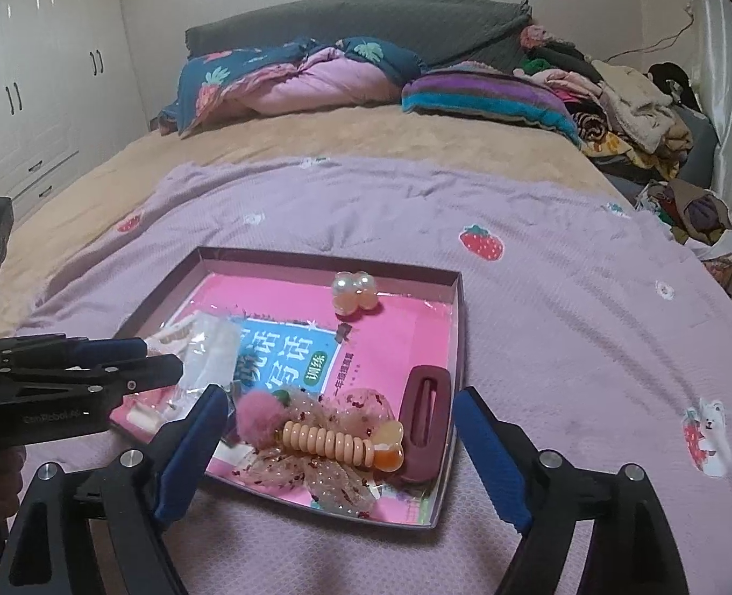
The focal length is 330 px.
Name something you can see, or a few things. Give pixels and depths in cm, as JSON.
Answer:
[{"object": "blue panel", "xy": [285, 360], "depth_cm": 27.1}, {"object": "pink book cover", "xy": [387, 327], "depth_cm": 30.2}, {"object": "maroon-walled tray", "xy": [457, 348], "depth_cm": 24.5}, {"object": "lilac strawberry-print blanket", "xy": [559, 327], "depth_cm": 28.1}]

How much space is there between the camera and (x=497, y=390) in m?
0.240

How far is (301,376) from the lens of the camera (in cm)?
26.0

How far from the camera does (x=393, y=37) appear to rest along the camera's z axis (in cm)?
142.4

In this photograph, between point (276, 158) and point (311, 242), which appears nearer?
point (311, 242)

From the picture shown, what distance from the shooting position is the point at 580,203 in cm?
48.1

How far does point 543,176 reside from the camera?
57.9 cm

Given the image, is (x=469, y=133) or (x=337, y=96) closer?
(x=469, y=133)

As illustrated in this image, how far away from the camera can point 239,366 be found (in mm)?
266

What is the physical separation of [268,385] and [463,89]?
1.063 meters

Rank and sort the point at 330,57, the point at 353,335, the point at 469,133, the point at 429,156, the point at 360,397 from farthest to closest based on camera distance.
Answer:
the point at 330,57
the point at 469,133
the point at 429,156
the point at 353,335
the point at 360,397

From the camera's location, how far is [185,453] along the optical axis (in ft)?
0.248

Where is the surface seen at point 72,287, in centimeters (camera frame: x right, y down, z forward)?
(-42.7, -1.8, 34.0)

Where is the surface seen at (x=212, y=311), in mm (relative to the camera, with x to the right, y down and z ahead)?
(-163, 14, 324)

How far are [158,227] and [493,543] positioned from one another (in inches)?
22.72

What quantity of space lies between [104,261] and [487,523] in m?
0.565

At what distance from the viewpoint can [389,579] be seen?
14.5 cm

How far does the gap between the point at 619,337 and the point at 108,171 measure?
149.5cm
